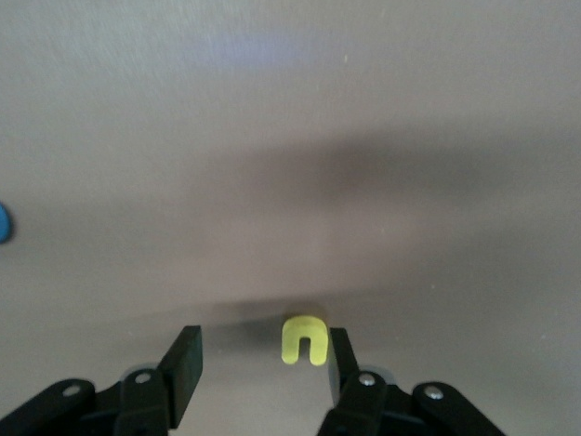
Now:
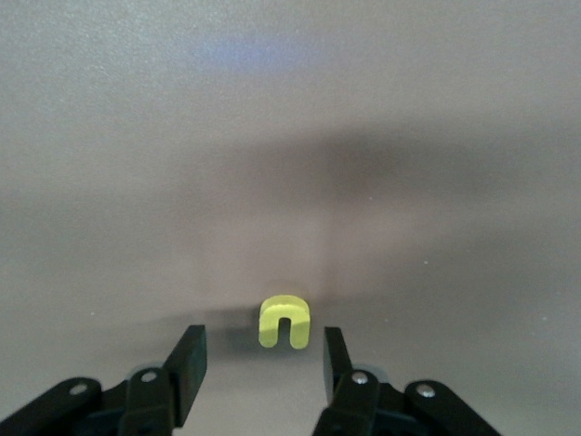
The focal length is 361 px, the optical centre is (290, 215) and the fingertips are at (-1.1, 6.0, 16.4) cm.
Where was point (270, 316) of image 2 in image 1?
[291, 336]
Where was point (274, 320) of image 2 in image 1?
[295, 339]
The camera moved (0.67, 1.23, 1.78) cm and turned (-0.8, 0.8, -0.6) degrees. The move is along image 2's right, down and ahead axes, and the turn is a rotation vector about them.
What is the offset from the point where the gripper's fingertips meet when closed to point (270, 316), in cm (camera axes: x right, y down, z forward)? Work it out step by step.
Same point in image 1: (291, 336)
Lens distortion: small
Corrected for the turn = (291, 336) rotated by (0.8, -0.8, 0.6) degrees = (285, 330)
Disparity in x = 285 - 270 = 15 px
Pixels from centre = 285 - 290 = -5 px
Depth = (focal length * move right - pixels from centre * move ahead) / disparity = (361 * 0.67 - (-5) * 1.78) / 15 = (241.87 - (-8.9)) / 15 = 250.77 / 15 = 16.7 cm
Right of the camera = (x - centre x) * depth / focal length = (270 - 290) * 16.7 / 361 = -0.9 cm
Down from the camera = (y - centre y) * depth / focal length = (316 - 215) * 16.7 / 361 = 4.7 cm
From the fingertips = (right, down, depth) - fingertips = (-0.9, 4.7, 16.7) - (-1.1, 6.0, 16.4) = (0.2, -1.3, 0.3) cm
Between the fingers? maybe
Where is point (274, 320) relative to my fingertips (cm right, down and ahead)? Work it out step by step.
Same point in image 1: (295, 339)
Lens distortion: small
Corrected for the turn = (295, 339) rotated by (0.8, -0.8, 0.6) degrees = (289, 333)
Disparity in x = 289 - 274 = 15 px
Pixels from centre = 289 - 290 = -1 px
Depth = (focal length * move right - pixels from centre * move ahead) / disparity = (361 * 0.67 - (-1) * 1.78) / 15 = (241.87 - (-1.78)) / 15 = 243.65 / 15 = 16.2 cm
Right of the camera = (x - centre x) * depth / focal length = (274 - 290) * 16.2 / 361 = -0.7 cm
Down from the camera = (y - centre y) * depth / focal length = (320 - 215) * 16.2 / 361 = 4.7 cm
From the fingertips = (right, down, depth) - fingertips = (-0.7, 4.7, 16.2) - (-1.1, 6.0, 16.4) = (0.4, -1.3, -0.2) cm
Between the fingers? maybe
